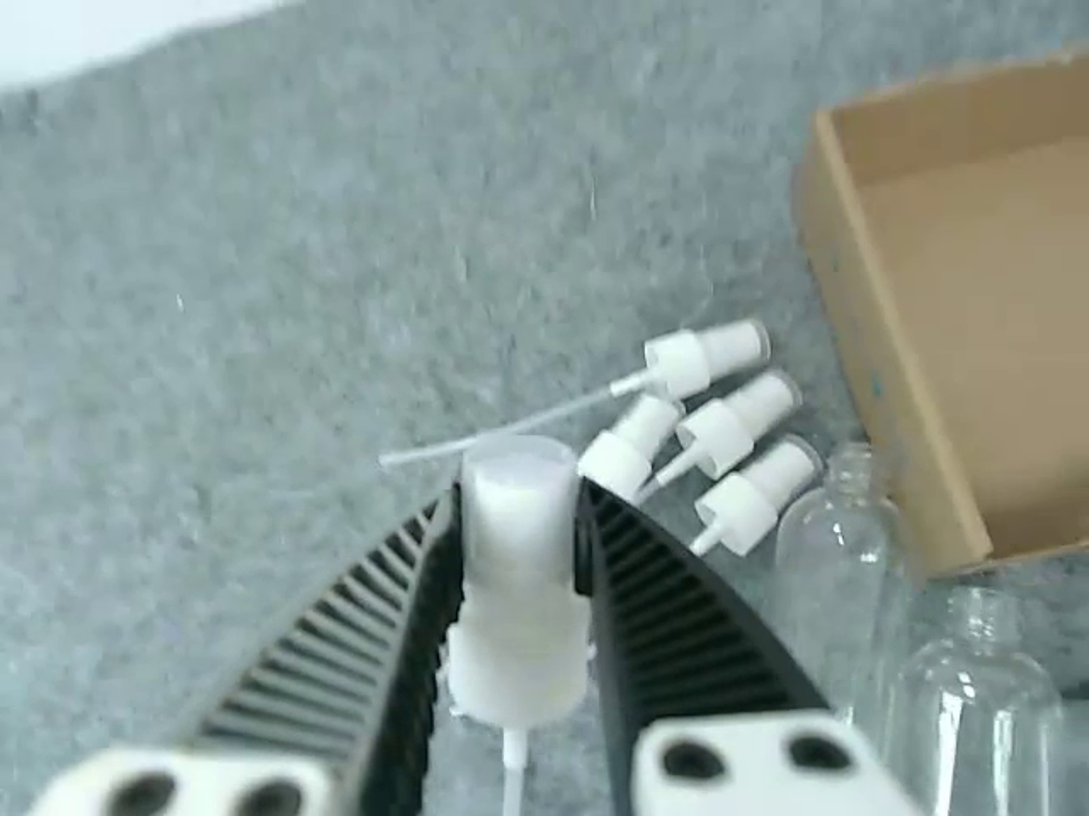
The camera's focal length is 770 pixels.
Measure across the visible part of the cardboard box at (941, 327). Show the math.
True span ~ 18.4 cm
Edges: (941, 79), (941, 572)
Span in the image = 572 - 79 = 493 px
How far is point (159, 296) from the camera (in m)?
0.37
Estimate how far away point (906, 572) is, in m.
0.27
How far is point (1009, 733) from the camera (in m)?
0.24
